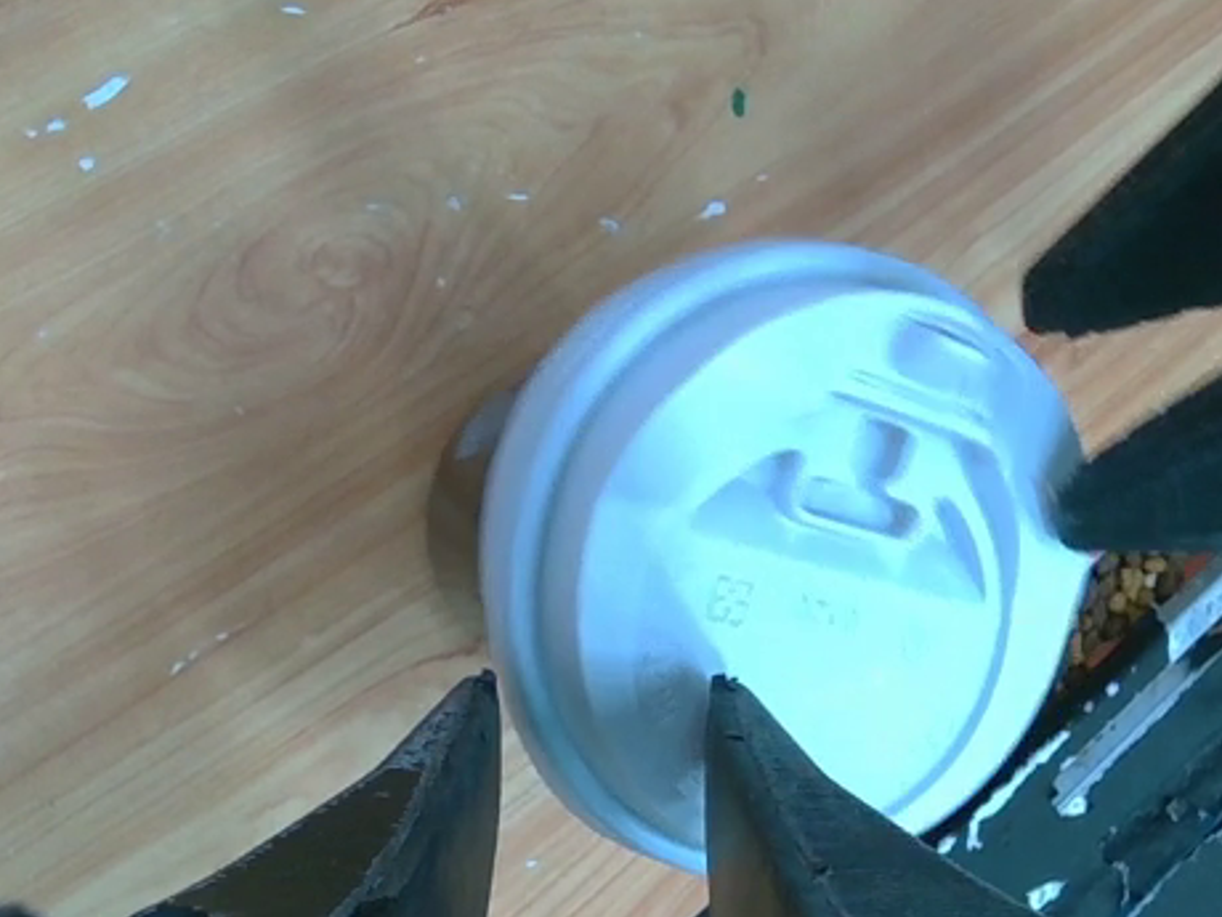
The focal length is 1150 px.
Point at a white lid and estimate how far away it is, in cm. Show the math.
Position in the image: (790, 447)
Opposite edges: (485, 596), (1048, 501)
Size in the image = sqrt((1048 - 485)^2 + (596 - 501)^2) = 571 px
Real size: about 7.8 cm
Depth = focal length * real size / size in the image = 1150 * 7.8 / 571 = 15.7 cm
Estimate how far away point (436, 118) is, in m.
0.23
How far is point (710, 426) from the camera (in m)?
0.14
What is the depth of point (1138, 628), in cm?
34.5
